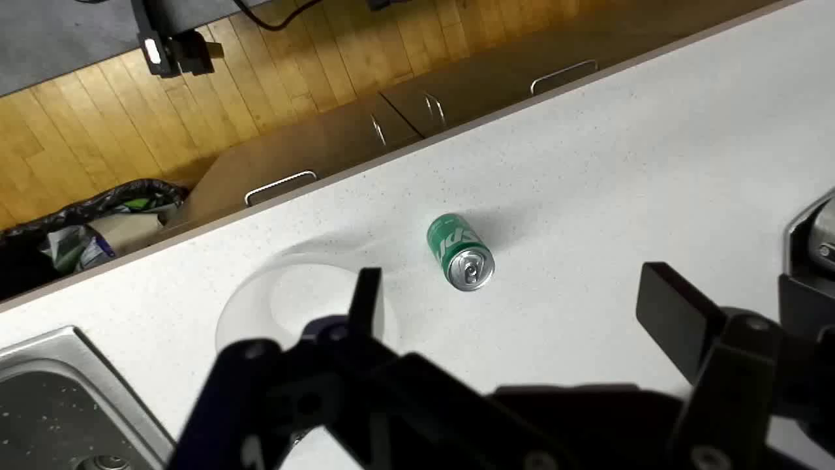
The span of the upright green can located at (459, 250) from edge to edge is 5.6cm.
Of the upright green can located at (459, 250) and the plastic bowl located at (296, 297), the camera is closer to the upright green can.
